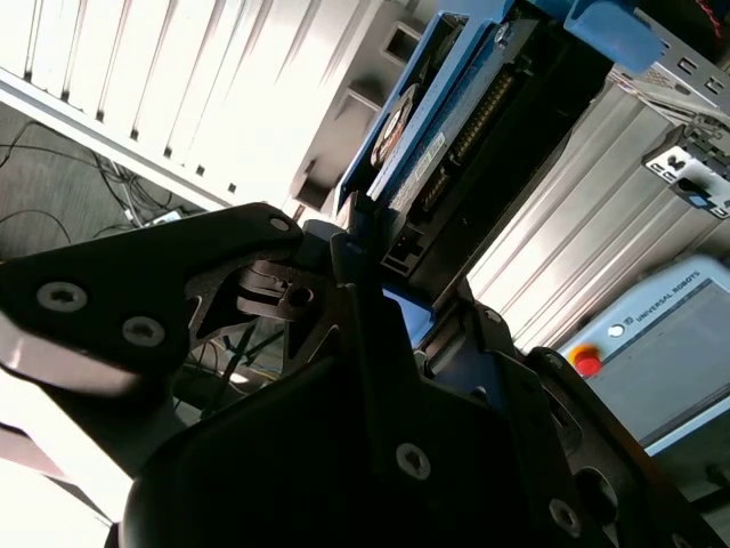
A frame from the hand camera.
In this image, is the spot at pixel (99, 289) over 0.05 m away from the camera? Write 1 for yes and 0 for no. 1
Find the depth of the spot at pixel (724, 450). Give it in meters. 1.782 m.
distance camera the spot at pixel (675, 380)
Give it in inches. 22.2 in.
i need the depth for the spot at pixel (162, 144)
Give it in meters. 0.499 m.
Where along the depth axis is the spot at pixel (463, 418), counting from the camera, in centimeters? 8.6 cm.
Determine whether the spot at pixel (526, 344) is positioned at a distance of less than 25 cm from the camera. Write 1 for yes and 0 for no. 0
